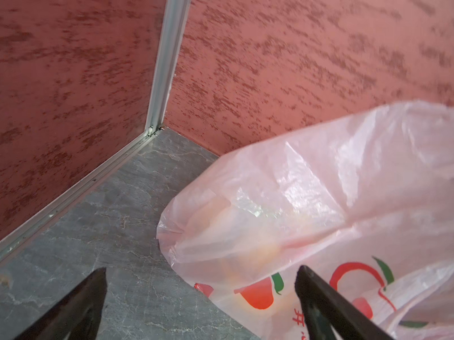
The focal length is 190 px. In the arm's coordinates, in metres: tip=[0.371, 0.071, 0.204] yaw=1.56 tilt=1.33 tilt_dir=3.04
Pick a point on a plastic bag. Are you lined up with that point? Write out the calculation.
Plastic bag: at (350, 197)
Going straight down, the gripper lands: below the image
Offset right in the image ~ 0.137 m
Offset up in the image ~ 0.074 m
Image right, in the arm's axes = (cos(yaw), sin(yaw)) = (cos(1.56), sin(1.56)) = (0.011, 1.000)
Image up, in the arm's axes = (-sin(yaw), cos(yaw)) = (-1.000, 0.011)
Move = offset right * image right + offset up * image up = 0.137 * (0.011, 1.000) + 0.074 * (-1.000, 0.011) = (-0.072, 0.138) m
New position = tip + move = (0.371, 0.071) + (-0.072, 0.138) = (0.299, 0.209) m
Distance to move = sqrt((-0.072)**2 + 0.138**2) = 0.156 m
Lined up (within 0.02 m)? 0.156 >= 0.02, so no
